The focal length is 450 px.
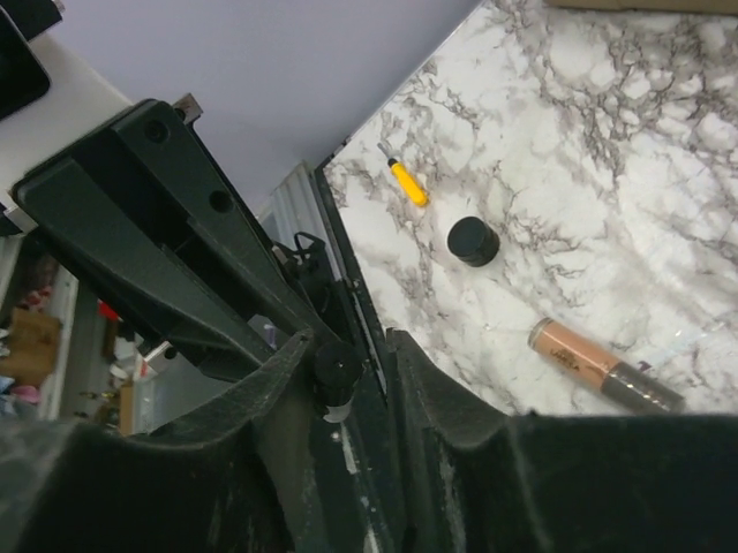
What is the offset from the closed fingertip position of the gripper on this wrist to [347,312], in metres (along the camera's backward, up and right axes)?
(-0.435, -0.023, -0.026)

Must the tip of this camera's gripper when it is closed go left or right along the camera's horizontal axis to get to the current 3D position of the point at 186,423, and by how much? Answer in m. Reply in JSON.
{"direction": "left", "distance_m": 0.025}

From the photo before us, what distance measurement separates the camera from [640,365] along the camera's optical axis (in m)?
0.351

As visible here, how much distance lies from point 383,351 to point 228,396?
1.464 ft

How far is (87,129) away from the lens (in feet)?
0.532

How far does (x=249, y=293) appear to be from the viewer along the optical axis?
17.1 cm

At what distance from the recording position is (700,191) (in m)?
0.363

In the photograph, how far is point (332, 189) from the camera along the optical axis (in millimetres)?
711

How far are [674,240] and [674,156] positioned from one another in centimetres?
7.9

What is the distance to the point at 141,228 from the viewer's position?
170mm

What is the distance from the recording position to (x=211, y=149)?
733 millimetres

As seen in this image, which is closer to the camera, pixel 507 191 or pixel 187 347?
pixel 187 347

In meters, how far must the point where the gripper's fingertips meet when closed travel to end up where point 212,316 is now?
0.050

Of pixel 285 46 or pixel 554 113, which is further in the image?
pixel 285 46

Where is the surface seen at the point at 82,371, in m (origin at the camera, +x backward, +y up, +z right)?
(-2.119, -0.435, -1.375)

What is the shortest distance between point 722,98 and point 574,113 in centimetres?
12.5

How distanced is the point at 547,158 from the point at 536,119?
57mm

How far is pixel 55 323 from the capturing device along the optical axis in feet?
7.161

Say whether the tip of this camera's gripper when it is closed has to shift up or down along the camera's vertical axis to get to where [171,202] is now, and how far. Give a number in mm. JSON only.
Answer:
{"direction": "up", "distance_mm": 49}

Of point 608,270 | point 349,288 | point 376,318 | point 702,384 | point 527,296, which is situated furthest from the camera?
point 349,288

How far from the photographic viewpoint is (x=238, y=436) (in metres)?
0.066

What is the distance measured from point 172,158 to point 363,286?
436mm

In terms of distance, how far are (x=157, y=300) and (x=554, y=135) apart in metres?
0.445

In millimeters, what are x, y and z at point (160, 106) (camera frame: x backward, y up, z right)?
(-160, 62, -76)

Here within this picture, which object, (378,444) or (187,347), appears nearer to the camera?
(187,347)

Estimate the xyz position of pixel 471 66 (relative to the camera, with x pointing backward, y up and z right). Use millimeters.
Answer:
(-595, 283, 131)

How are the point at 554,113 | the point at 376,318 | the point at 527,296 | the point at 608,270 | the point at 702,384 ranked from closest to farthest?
the point at 702,384, the point at 608,270, the point at 527,296, the point at 554,113, the point at 376,318
